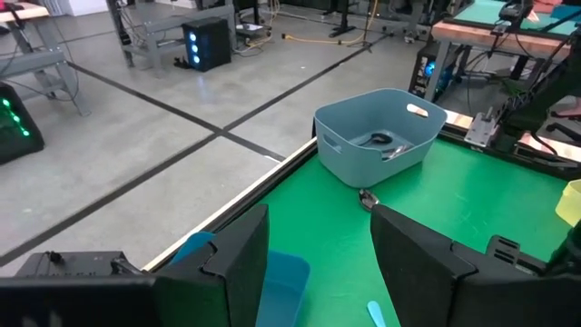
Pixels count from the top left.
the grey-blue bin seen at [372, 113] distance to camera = 740 mm.
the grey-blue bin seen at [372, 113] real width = 292 mm.
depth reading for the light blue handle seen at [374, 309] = 412 mm.
